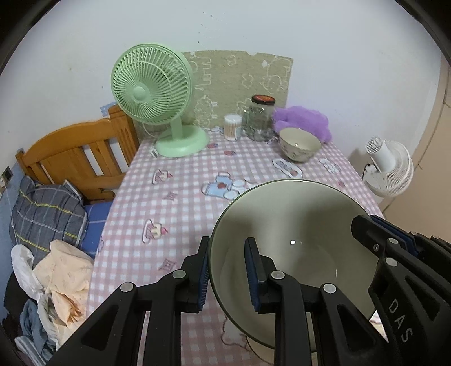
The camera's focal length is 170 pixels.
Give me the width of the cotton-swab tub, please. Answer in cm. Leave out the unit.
5.3
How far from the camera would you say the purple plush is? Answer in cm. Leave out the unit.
48.9
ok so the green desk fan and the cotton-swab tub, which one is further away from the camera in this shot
cotton-swab tub
